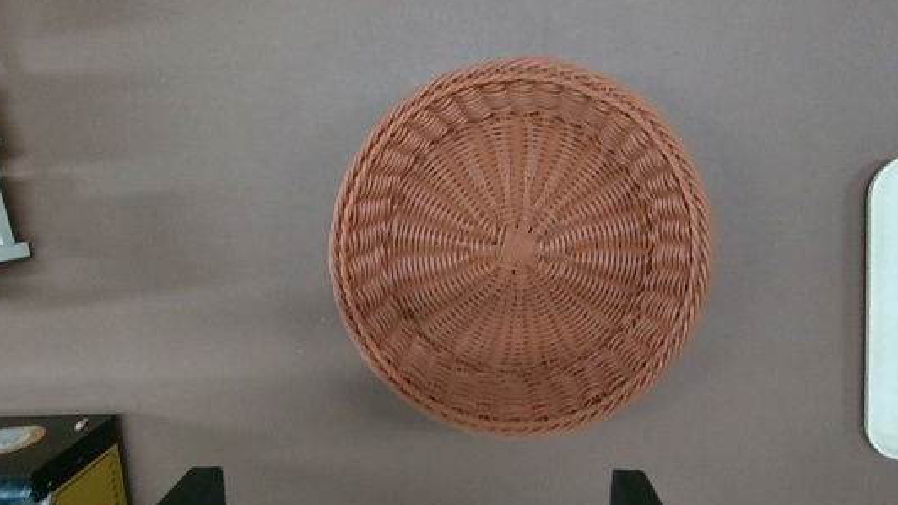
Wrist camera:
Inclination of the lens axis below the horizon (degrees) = 81
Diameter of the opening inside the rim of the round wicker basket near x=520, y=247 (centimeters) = 27.3
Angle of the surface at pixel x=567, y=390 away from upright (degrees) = 40
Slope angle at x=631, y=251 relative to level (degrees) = 8
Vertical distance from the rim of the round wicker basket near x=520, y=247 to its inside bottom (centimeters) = 4.8
